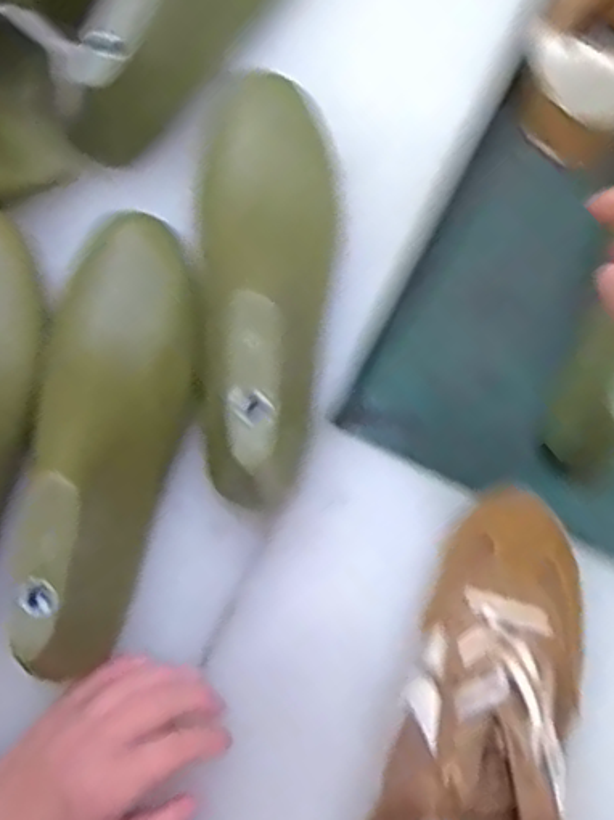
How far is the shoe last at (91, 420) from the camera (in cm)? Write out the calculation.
Opposite edges: (144, 213), (70, 680)
Real size ≈ 24.5 cm
Size in the image = sqrt((144 - 70)^2 + (680 - 213)^2) = 473 px
Focal length ≈ 920 px
Distance from the camera = focal length * real size / size in the image = 920 * 24.5 / 473 = 47.7 cm
